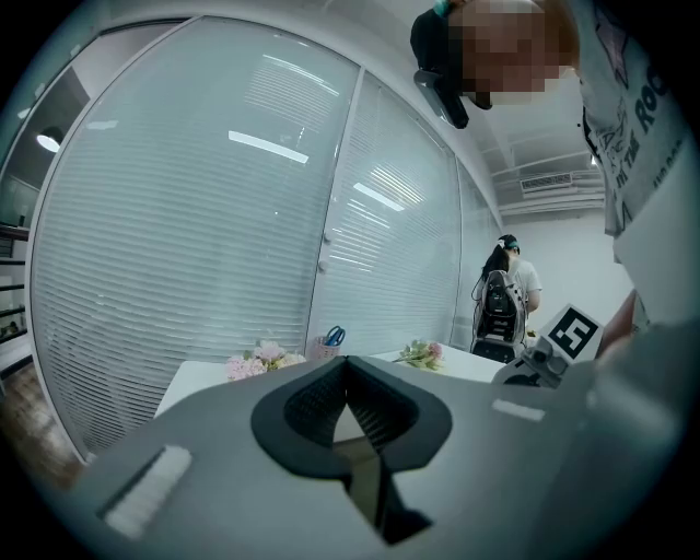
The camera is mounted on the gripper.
Prompt: Is the spot at pixel (420,137) at less than 600 mm from the camera? Return a boolean.
Response: False

Prompt: Is the spot at pixel (412,221) at less than 1000 mm from the camera? Return a boolean.
Response: True

Prompt: Is the spot at pixel (392,269) at less than 500 mm from the camera? Return a boolean.
Response: False

Prompt: Is the spot at pixel (211,335) at less than 200 mm from the camera? Return a boolean.
Response: False

Prompt: Is the spot at pixel (321,391) at less than 100 mm from the camera? Return a boolean.
Response: True

Prompt: Is the spot at pixel (276,268) at less than 780 mm from the camera? Return a boolean.
Response: True

Prompt: From where this photo was taken, how far away is the spot at pixel (231,150) (mm)? No need to be exact. Answer in a sentence.
Response: The camera's distance to the spot at pixel (231,150) comes out to 360 mm.

